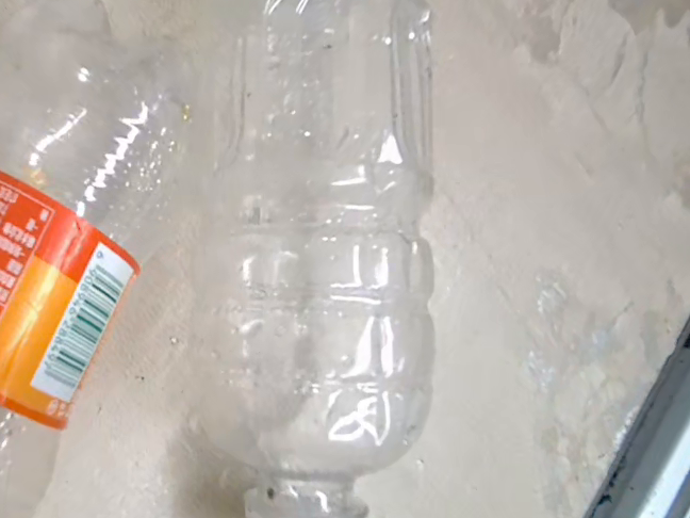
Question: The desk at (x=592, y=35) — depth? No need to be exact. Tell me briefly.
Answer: The desk at (x=592, y=35) sits 30 cm from the camera.

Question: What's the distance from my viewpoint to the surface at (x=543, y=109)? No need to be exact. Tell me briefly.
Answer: The surface at (x=543, y=109) sits 28 cm from the camera.

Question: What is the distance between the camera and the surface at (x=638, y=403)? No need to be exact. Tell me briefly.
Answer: The surface at (x=638, y=403) sits 30 cm from the camera.

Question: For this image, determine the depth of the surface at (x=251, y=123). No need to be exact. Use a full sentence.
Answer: Relative to the camera, the surface at (x=251, y=123) sits at a depth of 18 cm.

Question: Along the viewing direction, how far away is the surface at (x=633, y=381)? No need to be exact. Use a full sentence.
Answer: The camera is separated from the surface at (x=633, y=381) by 29 cm.

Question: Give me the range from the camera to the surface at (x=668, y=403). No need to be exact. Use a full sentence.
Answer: The z-distance from the camera to the surface at (x=668, y=403) is 30 cm.

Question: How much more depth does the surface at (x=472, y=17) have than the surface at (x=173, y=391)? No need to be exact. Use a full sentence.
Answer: The surface at (x=472, y=17) is more remote from the camera than the surface at (x=173, y=391) by 6 cm.

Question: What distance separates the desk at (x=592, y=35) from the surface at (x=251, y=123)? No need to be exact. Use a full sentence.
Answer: Measured point to point, the desk at (x=592, y=35) and the surface at (x=251, y=123) are 17 cm apart.

